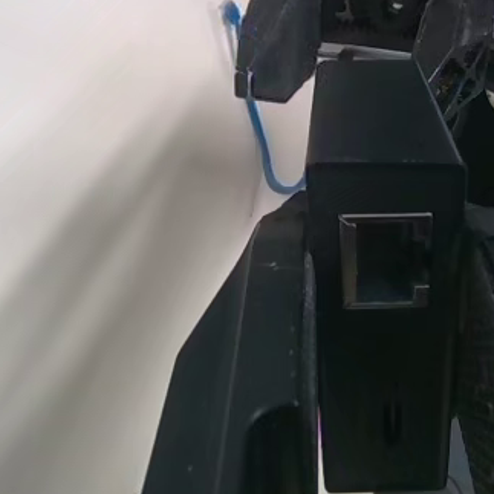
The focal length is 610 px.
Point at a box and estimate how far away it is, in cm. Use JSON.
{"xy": [381, 256], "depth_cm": 8.0}
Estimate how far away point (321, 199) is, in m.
0.078
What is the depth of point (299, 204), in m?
0.092
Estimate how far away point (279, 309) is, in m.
0.067
